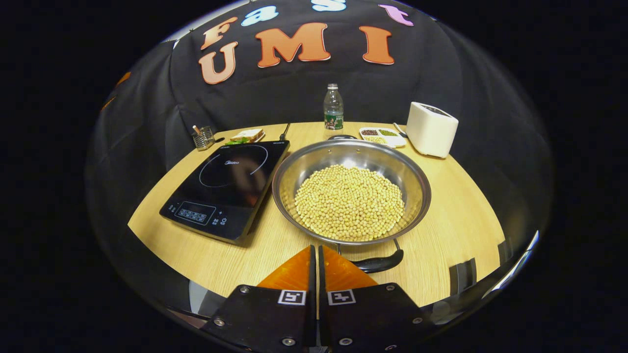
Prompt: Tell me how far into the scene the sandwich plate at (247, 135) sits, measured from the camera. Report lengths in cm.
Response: 51.2 cm

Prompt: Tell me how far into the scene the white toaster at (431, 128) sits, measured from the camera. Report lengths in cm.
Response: 33.7 cm

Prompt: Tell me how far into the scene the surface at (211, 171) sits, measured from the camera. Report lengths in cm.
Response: 31.1 cm

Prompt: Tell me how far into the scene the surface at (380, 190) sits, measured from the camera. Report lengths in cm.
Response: 27.5 cm

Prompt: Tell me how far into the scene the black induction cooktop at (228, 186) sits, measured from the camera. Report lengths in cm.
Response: 26.3 cm

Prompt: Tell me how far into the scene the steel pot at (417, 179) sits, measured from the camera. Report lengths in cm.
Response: 23.5 cm

